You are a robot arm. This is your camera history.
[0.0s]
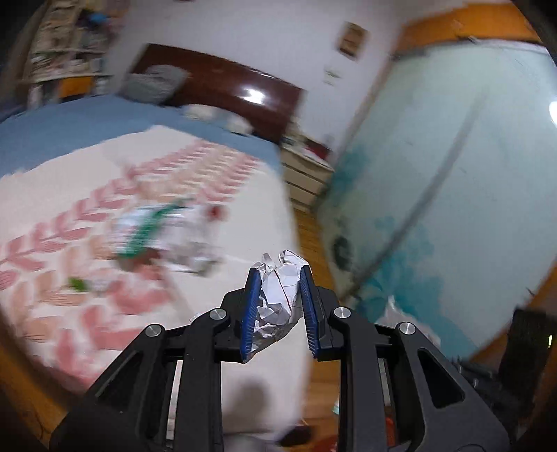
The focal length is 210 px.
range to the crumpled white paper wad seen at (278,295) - 0.12 m.
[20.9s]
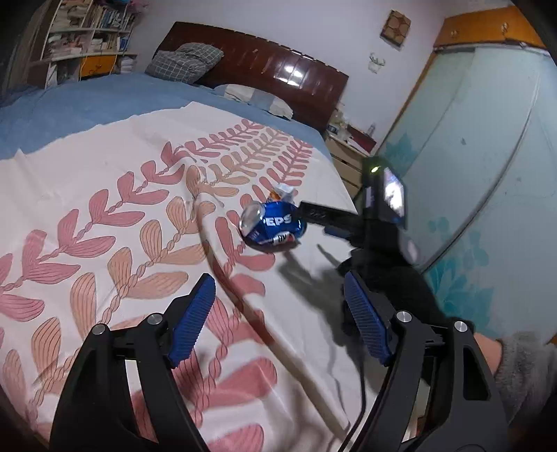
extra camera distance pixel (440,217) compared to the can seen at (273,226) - 0.61 m.
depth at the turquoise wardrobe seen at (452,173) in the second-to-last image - 0.74 m.
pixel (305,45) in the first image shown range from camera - 1.60 m.
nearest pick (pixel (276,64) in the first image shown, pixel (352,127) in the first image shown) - Pixel (276,64) in the first image shown.
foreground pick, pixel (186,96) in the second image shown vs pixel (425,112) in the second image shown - Pixel (186,96) in the second image shown.
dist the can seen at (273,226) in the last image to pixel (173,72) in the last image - 1.67 m.
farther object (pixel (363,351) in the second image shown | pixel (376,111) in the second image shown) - Pixel (376,111) in the second image shown.
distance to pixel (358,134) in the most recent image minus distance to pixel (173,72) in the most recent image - 0.55 m.
